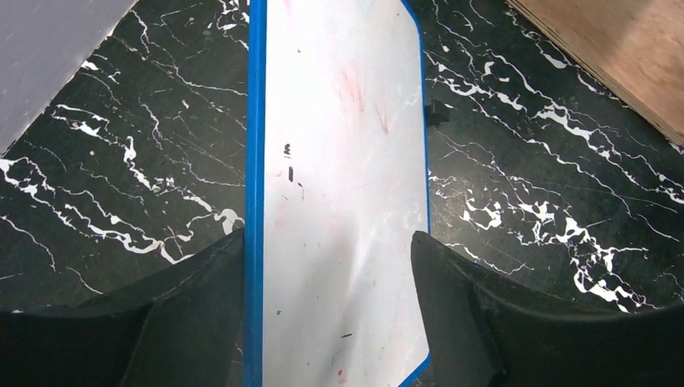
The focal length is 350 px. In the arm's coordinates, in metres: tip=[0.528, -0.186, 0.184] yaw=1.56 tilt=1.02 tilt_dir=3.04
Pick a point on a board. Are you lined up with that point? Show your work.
Board: at (338, 211)
Going straight down, the gripper lands at: (325, 238)
Gap right in the image ≈ 0.007 m
Gap up in the image ≈ 0.014 m
Image right, in the arm's axes = (cos(yaw), sin(yaw)) = (cos(1.56), sin(1.56)) = (0.011, 1.000)
Image up, in the arm's axes = (-sin(yaw), cos(yaw)) = (-1.000, 0.011)
Move = gap right · image right + gap up · image up = 0.007 · (0.011, 1.000) + 0.014 · (-1.000, 0.011) = (-0.014, 0.007) m
Target = tip + move = (0.528, -0.186) + (-0.014, 0.007) = (0.514, -0.179) m
Distance to move = √((-0.014)² + 0.007²) = 0.016 m
Lined up (within 0.02 m)? 0.016 < 0.02, so yes
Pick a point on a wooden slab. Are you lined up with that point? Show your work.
Wooden slab: at (620, 35)
Going straight down, the gripper lands at: (325, 238)
Gap right in the image ≈ 0.325 m
Gap up in the image ≈ 0.216 m
Image right, in the arm's axes = (cos(yaw), sin(yaw)) = (cos(1.56), sin(1.56)) = (0.011, 1.000)
Image up, in the arm's axes = (-sin(yaw), cos(yaw)) = (-1.000, 0.011)
Move = gap right · image right + gap up · image up = 0.325 · (0.011, 1.000) + 0.216 · (-1.000, 0.011) = (-0.212, 0.327) m
Target = tip + move = (0.528, -0.186) + (-0.212, 0.327) = (0.316, 0.141) m
Distance to move = √((-0.212)² + 0.327²) = 0.390 m
Lined up (within 0.02 m)? 0.390 ≥ 0.02, so no
